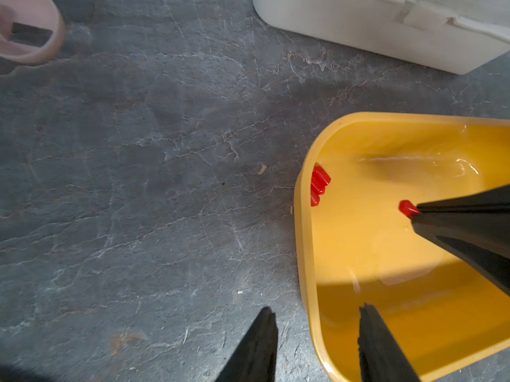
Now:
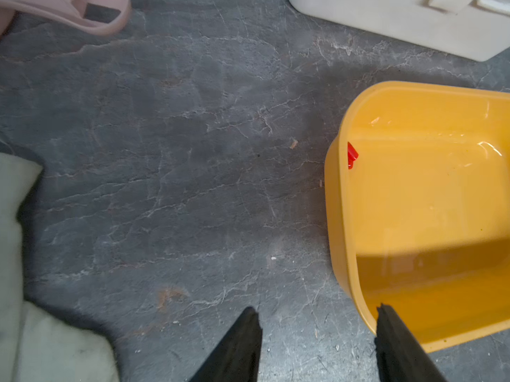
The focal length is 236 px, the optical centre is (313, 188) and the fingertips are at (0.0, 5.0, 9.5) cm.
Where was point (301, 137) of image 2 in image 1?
[270, 161]
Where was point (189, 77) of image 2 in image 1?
[144, 100]
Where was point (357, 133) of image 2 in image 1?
[330, 156]
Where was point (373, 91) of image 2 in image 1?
[342, 122]
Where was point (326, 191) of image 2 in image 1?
[295, 219]
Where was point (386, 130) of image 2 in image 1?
[360, 152]
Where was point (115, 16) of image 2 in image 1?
[47, 37]
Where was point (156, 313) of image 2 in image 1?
[110, 361]
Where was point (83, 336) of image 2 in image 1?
out of view
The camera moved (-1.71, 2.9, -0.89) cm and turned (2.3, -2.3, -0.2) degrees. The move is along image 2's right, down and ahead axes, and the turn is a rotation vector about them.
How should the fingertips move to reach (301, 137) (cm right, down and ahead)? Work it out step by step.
Match in image 1: (270, 161)
Lens distortion: small
Without the rotation = (270, 161) rotated by (-2.3, 2.3, 0.2) degrees = (280, 171)
Shift in y = 171 - 137 = 34 px
Pixels from centre = 171 - 188 = -17 px
Depth = (focal length × move down - pixels from centre × move ahead) / shift = (236 × 2.9 - (-17) × (-0.89)) / 34 = (684.4 - 15.13) / 34 = 669.27 / 34 = 19.7 cm
Right of the camera ≈ -1.0 cm
Down from the camera ≈ -4.0 cm
From the fingertips = (right, down, depth) - fingertips = (-1.0, -4.0, 19.7) - (0.0, 5.0, 9.5) = (-1.0, -9.0, 10.2) cm
Between the fingers? no
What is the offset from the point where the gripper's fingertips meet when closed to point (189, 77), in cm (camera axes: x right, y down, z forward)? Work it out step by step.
Match in image 1: (144, 100)
Lens distortion: small
Without the rotation = (144, 100) rotated by (-2.3, 2.3, 0.2) degrees = (160, 112)
Shift in y = 112 - 77 = 35 px
Pixels from centre = 112 - 188 = -76 px
Depth = (focal length × move down - pixels from centre × move ahead) / shift = (236 × 2.9 - (-76) × (-0.89)) / 35 = (684.4 - 67.64) / 35 = 616.76 / 35 = 17.6 cm
Right of the camera ≈ -9.3 cm
Down from the camera ≈ -7.8 cm
From the fingertips = (right, down, depth) - fingertips = (-9.3, -7.8, 17.6) - (0.0, 5.0, 9.5) = (-9.3, -12.8, 8.1) cm
Between the fingers? no
